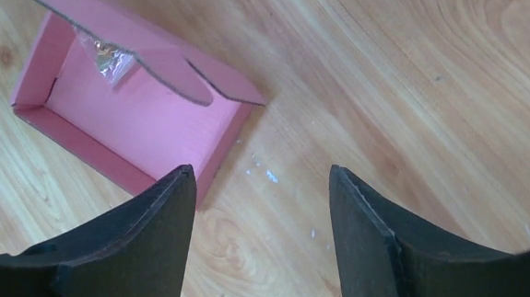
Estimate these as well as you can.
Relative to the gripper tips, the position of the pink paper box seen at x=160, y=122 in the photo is higher.
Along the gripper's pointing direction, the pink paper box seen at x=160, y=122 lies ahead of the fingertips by 72mm.
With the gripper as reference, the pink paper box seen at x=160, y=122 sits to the left.
